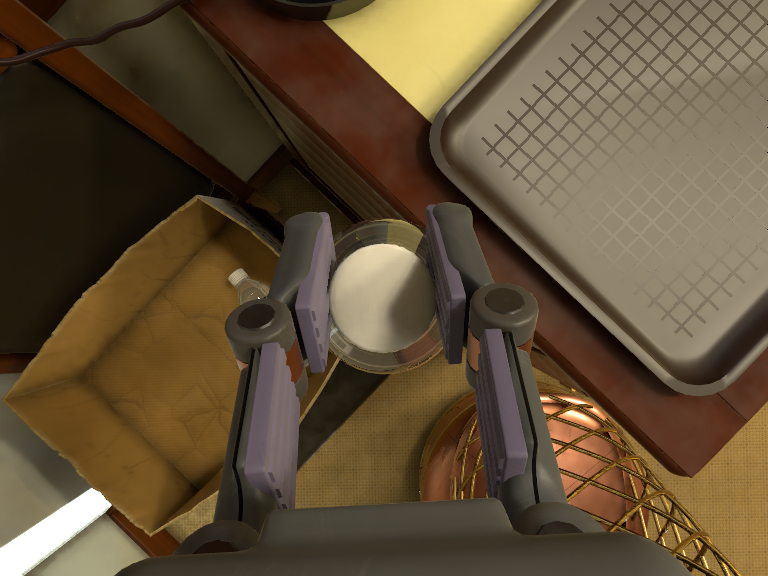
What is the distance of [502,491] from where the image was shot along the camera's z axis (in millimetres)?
80

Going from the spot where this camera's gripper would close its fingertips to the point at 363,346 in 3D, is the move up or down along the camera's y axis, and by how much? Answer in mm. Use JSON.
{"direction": "down", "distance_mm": 22}

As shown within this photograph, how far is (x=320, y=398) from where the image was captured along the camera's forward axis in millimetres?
857

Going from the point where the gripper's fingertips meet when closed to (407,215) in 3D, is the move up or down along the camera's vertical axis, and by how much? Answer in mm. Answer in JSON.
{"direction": "up", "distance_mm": 59}

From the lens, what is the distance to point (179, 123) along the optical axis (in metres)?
0.81

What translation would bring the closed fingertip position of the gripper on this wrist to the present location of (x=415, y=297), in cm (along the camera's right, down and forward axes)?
(1.0, 0.9, -0.7)

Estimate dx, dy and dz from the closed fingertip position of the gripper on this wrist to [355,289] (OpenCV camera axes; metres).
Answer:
(-0.007, 0.006, -0.006)

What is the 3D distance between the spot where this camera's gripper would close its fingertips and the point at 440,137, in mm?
280

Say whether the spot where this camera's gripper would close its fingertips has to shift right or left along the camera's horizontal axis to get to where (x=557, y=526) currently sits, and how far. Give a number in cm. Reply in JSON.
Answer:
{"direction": "right", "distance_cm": 2.5}

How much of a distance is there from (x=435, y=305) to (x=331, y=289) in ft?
0.10

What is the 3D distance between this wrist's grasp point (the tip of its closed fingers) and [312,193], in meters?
1.22

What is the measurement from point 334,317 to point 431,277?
30 millimetres

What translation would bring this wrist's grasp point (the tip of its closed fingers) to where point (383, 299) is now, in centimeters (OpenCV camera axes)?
(0.1, 0.9, -0.6)

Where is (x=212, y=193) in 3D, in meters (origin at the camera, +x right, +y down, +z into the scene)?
(-0.307, -0.169, 0.821)

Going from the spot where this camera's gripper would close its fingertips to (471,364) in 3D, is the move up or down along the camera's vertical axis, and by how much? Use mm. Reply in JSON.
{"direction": "down", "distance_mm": 24}

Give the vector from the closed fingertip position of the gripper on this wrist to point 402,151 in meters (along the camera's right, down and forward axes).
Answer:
(0.017, -0.114, 0.267)

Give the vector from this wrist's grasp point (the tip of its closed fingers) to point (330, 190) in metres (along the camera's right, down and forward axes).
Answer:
(-0.137, -0.246, 1.048)

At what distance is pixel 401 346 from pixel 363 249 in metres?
0.03

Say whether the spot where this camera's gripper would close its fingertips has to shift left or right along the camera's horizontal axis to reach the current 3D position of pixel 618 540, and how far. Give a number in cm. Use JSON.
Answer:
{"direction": "right", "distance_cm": 2.8}

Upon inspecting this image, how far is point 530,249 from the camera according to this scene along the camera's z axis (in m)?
0.38
